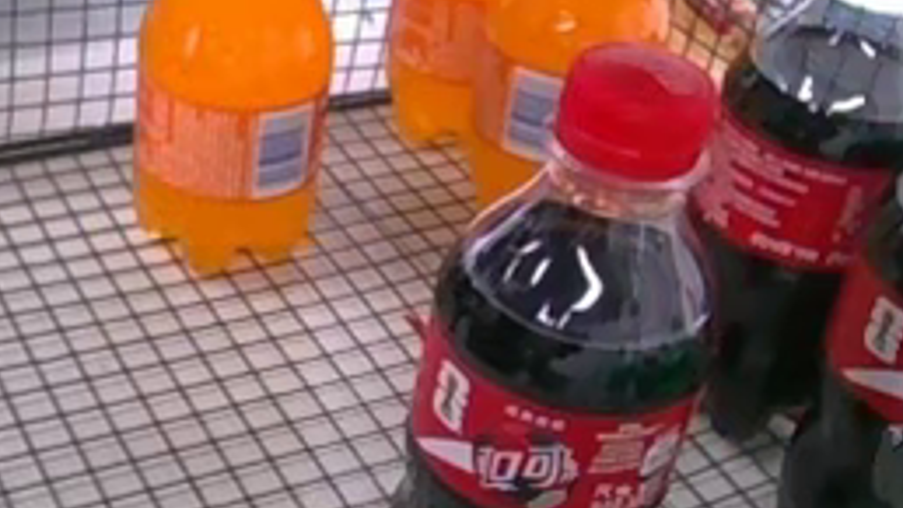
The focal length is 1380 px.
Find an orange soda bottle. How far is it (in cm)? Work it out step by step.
Pixel: (236, 36)
Edges: (153, 4), (328, 17)
Span in the image = √((328 - 153)² + (17 - 4)²) = 175 px
Real span ≈ 5.3 cm
Distance = focal length · real span / span in the image = 1380 · 5.3 / 175 = 41.8 cm
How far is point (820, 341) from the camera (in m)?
0.389
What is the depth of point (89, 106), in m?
0.538
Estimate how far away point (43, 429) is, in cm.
39.9
